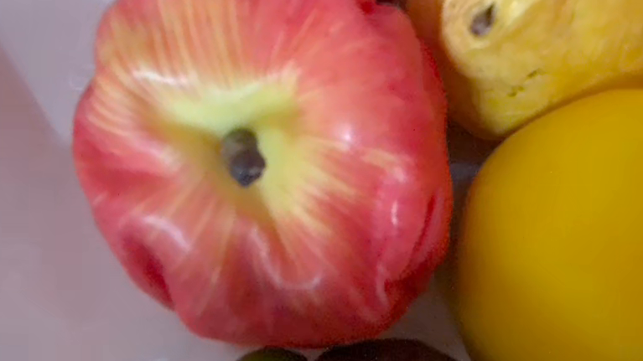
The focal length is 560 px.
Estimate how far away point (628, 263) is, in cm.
8.2
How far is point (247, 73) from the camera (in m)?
0.086
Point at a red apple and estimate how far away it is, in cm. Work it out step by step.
Position in the image: (262, 164)
Edges: (75, 158), (446, 152)
Size in pixels = √((446 − 75)² + (158 − 152)²) = 371 px
True size ≈ 6.0 cm
Depth = focal length × true size / size in pixels = 560 × 6.0 / 371 = 9.1 cm
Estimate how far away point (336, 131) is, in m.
0.084
